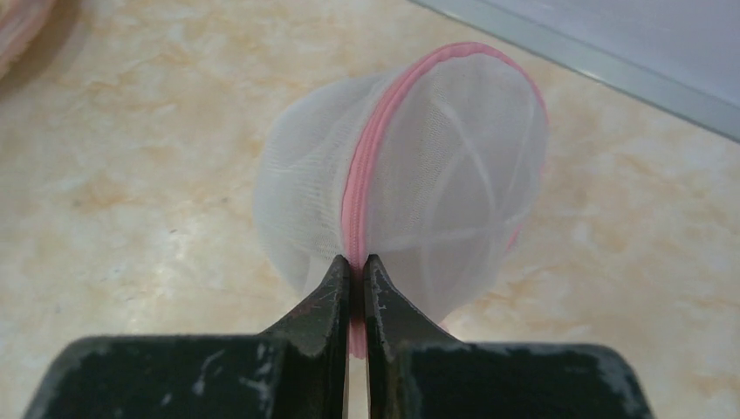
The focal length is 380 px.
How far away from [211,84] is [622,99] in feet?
1.018

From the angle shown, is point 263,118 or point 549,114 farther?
point 263,118

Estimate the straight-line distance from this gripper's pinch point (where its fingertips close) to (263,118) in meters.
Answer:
0.189

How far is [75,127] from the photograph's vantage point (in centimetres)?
30.9

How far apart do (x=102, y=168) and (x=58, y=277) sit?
9.3 cm

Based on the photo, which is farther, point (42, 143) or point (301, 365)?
point (42, 143)

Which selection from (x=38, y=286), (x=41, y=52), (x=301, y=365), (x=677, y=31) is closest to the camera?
(x=301, y=365)

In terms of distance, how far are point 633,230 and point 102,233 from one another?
1.297 ft

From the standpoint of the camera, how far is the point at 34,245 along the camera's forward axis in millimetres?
301

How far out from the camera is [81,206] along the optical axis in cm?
30.0

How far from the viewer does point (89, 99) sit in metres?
0.310

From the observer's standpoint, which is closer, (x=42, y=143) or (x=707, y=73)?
(x=707, y=73)

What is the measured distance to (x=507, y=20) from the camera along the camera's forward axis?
28.4 centimetres

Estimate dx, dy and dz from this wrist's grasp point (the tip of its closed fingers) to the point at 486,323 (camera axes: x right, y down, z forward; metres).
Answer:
(0.084, 0.056, 0.111)

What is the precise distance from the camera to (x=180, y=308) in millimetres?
283

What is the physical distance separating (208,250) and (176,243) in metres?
0.026

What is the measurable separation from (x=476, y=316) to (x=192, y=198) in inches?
9.02

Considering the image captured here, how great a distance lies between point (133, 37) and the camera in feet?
1.023

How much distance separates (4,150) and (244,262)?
23.2 cm

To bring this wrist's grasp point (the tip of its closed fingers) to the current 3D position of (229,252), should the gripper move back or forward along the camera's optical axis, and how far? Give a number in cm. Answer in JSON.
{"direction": "forward", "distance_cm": 13.5}

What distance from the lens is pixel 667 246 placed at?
0.834 feet

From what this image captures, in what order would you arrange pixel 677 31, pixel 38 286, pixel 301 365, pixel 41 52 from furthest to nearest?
pixel 41 52 > pixel 38 286 > pixel 677 31 > pixel 301 365

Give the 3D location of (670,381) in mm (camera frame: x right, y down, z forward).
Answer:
(198, 111, 245)

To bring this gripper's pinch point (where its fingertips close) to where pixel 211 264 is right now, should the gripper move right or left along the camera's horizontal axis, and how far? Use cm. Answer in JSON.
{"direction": "left", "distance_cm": 11.6}

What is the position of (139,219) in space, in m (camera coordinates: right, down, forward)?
(-0.182, 0.006, 0.294)

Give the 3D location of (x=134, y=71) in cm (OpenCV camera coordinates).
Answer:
(-19.5, -11.7, 30.9)

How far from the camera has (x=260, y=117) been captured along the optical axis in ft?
0.961
